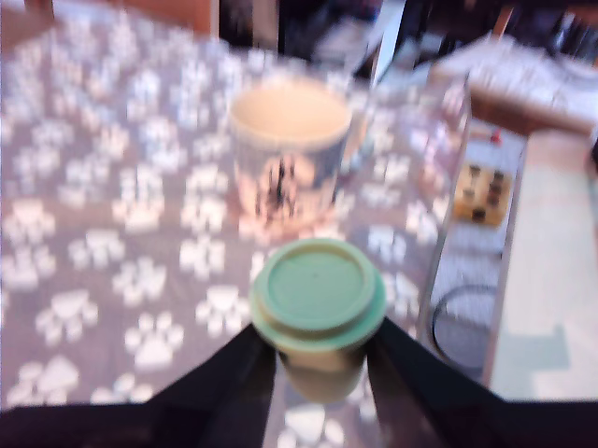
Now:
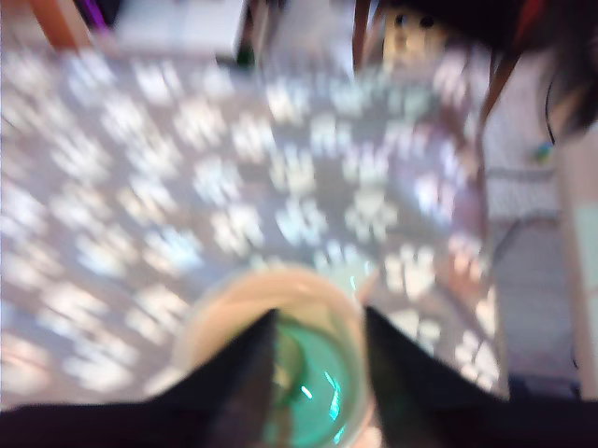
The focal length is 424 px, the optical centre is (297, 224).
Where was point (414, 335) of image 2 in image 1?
[374, 192]
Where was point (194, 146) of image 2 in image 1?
[255, 71]
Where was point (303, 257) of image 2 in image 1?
hidden
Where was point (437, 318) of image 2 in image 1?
[395, 187]
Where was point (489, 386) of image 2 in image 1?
[421, 230]
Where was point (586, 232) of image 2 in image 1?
[531, 174]
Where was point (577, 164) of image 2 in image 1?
[537, 141]
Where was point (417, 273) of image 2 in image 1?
[389, 162]
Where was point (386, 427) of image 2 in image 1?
on the gripper
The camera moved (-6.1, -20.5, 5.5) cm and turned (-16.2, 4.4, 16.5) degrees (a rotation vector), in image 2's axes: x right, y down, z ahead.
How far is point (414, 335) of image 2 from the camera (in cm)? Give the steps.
Same point in image 1: (374, 192)
Lens distortion: small
Corrected for the turn = (374, 192) rotated by (16.2, -4.4, -16.5) degrees = (314, 50)
Disparity in y = 50 - 335 = -285 px
Pixels from centre = 50 - 224 = -174 px
Depth = (focal length · move down - pixels from centre · move ahead) / disparity = (424 · (-20.5) - (-174) · 5.5) / (-285) = (-8692 - (-957)) / (-285) = -7735 / (-285) = 27.1 cm
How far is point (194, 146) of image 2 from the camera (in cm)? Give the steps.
Same point in image 1: (255, 71)
Lens distortion: small
Corrected for the turn = (255, 71) rotated by (16.2, -4.4, -16.5) degrees = (144, -58)
Disparity in y = -58 - 146 = -204 px
Pixels from centre = -58 - 224 = -282 px
Depth = (focal length · move down - pixels from centre · move ahead) / disparity = (424 · (-20.5) - (-282) · 5.5) / (-204) = (-8692 - (-1551)) / (-204) = -7141 / (-204) = 35.0 cm
